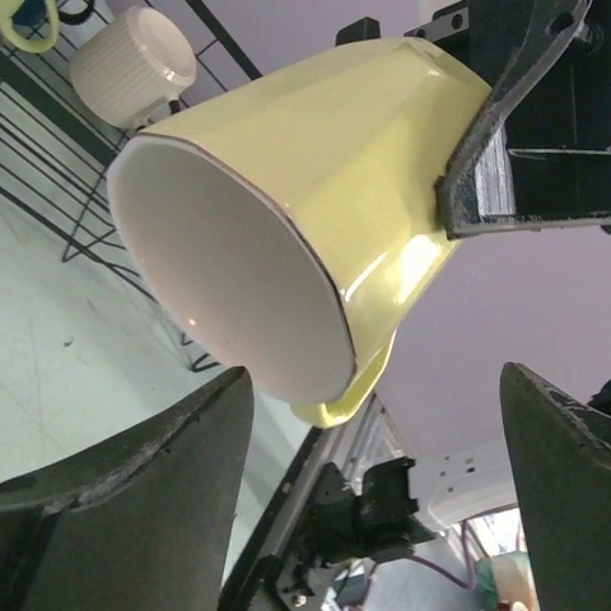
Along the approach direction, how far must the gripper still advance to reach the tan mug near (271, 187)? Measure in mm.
9 millimeters
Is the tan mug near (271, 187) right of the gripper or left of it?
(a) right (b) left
(b)
